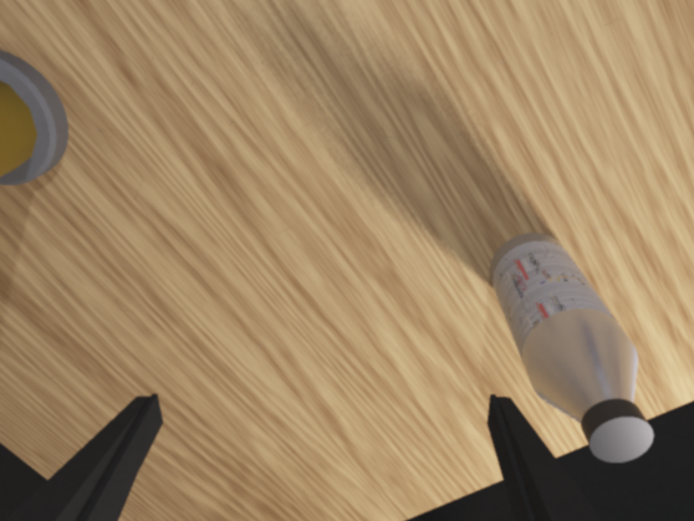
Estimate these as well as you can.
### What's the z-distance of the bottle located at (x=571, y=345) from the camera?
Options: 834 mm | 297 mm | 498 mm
297 mm

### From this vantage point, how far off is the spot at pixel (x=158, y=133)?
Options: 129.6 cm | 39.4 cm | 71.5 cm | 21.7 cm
39.4 cm

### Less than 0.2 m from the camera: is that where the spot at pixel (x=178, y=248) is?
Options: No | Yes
No

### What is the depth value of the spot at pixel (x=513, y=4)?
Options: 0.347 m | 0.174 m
0.347 m

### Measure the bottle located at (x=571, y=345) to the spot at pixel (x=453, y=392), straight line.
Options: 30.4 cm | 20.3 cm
20.3 cm

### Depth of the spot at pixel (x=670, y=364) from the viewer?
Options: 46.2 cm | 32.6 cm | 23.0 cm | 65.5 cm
46.2 cm

